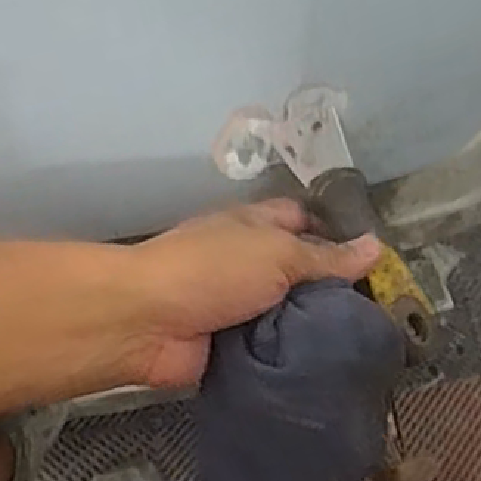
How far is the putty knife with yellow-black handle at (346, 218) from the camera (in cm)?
43.3
